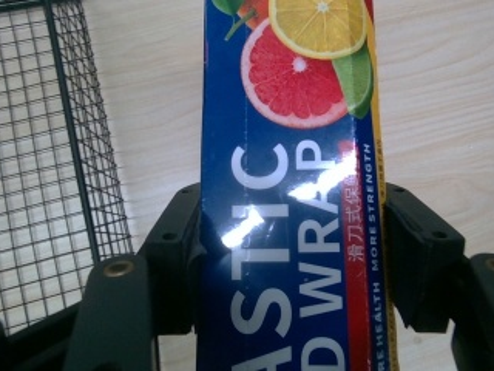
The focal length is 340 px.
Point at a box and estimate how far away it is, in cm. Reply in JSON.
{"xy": [297, 308], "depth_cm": 7.7}
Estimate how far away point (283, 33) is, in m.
0.088
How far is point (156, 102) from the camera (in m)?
0.259
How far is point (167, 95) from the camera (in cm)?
26.1
